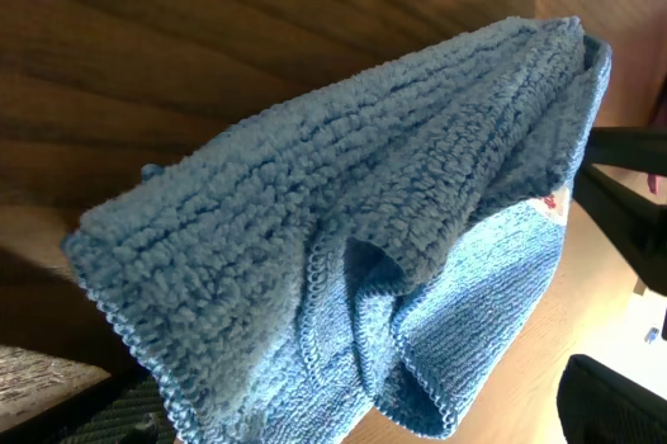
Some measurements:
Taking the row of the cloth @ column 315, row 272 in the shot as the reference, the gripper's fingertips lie below it.
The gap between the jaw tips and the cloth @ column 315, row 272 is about 3.6 centimetres.
